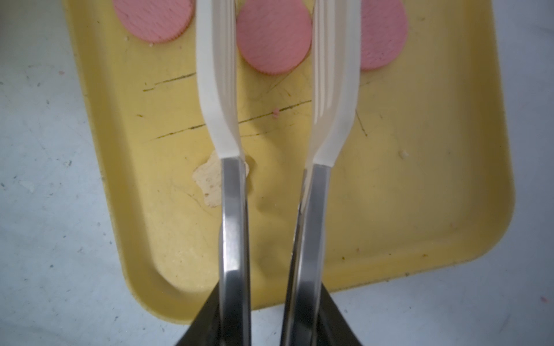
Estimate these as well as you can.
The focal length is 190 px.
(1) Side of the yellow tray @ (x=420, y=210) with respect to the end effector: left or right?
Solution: Right, judging by the image.
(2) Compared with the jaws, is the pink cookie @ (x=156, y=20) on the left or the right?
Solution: Left, I think.
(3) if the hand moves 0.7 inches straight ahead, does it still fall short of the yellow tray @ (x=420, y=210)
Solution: yes
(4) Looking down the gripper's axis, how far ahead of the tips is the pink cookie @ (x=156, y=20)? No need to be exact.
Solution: 6 centimetres along the approach axis.
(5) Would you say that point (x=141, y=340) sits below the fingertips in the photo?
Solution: Yes.
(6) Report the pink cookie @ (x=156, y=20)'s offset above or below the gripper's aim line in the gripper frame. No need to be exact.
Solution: Go 11 centimetres up.
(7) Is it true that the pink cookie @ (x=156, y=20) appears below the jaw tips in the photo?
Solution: No.
